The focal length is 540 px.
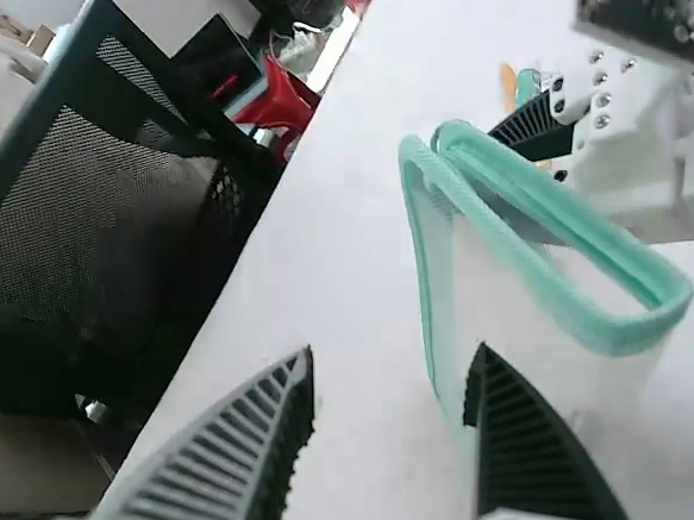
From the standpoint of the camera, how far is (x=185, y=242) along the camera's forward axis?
2.674 feet

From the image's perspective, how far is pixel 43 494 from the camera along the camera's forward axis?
3.628ft

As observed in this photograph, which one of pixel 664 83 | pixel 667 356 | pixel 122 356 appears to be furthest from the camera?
pixel 122 356

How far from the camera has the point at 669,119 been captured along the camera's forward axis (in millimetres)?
180

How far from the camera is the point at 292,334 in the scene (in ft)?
1.644

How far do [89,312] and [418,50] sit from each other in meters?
0.562

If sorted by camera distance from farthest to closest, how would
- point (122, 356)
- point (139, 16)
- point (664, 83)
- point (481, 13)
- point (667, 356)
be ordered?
point (139, 16) → point (122, 356) → point (481, 13) → point (667, 356) → point (664, 83)

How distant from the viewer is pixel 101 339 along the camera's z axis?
0.784m

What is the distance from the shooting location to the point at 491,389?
0.369 ft

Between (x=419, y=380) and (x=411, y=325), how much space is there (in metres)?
0.046

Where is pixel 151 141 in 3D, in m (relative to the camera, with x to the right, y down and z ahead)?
(-0.268, -0.163, 0.740)

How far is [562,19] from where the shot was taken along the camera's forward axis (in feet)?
1.518

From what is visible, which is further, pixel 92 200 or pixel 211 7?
pixel 211 7

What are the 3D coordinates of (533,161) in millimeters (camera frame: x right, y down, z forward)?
(84, -44, 244)

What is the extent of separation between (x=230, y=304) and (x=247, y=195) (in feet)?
0.917

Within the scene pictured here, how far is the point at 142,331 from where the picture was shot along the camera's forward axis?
0.802m

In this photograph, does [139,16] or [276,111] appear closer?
[276,111]

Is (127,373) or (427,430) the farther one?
(127,373)

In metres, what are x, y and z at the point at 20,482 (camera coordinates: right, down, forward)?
(-0.666, 0.455, 1.091)

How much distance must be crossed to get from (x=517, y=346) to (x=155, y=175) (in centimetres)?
59.5

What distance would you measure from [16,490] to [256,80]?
1164 mm

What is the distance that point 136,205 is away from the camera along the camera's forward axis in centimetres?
76.7

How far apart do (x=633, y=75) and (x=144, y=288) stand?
747mm
